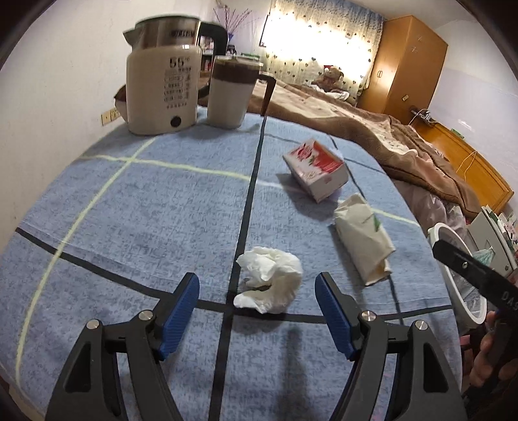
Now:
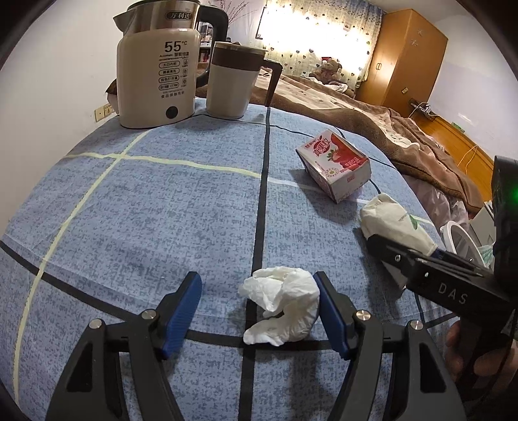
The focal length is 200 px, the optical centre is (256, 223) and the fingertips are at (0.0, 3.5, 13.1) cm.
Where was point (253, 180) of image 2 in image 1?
[243, 182]
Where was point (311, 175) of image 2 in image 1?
[295, 178]
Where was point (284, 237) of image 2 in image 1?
[265, 229]
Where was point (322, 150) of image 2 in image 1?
[305, 156]
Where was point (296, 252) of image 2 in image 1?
[275, 241]
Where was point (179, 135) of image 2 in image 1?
[182, 142]
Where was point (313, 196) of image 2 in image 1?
[295, 196]
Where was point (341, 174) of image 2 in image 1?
[318, 176]
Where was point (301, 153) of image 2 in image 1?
[286, 159]
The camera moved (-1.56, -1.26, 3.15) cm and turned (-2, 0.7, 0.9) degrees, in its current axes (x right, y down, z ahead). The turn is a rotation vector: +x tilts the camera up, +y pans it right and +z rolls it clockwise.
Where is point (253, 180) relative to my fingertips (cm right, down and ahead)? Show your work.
Same point in image 1: (243, 182)
Lens distortion: small
Corrected for the turn = (243, 182) rotated by (2, -0.7, -0.9) degrees = (240, 175)
Disparity in x = 240 - 253 = -13 px
Pixels from centre = 240 - 256 = -16 px
Depth = (focal length * move right - pixels from centre * move ahead) / disparity = (200 * (-1.56) - (-16) * 3.15) / (-13) = (-312 - (-50.4)) / (-13) = -261.6 / (-13) = 20.1 cm
Right of the camera = (x - centre x) * depth / focal length = (253 - 256) * 20.1 / 200 = -0.3 cm
Down from the camera = (y - centre y) * depth / focal length = (180 - 223) * 20.1 / 200 = -4.3 cm
Offset = (right, down, depth) - fingertips = (-0.3, -4.3, 20.1) - (0.0, 3.5, 13.1) = (-0.3, -7.8, 7.0) cm
Between the fingers? no
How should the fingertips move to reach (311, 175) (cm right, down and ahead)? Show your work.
Same point in image 1: (295, 178)
Lens distortion: too large to triangulate
Estimated depth ≈ 21.2 cm
Right of the camera ≈ 6.2 cm
Down from the camera ≈ -5.3 cm
Offset = (right, down, depth) - fingertips = (6.2, -5.3, 21.2) - (0.0, 3.5, 13.1) = (6.2, -8.8, 8.1) cm
Between the fingers? no
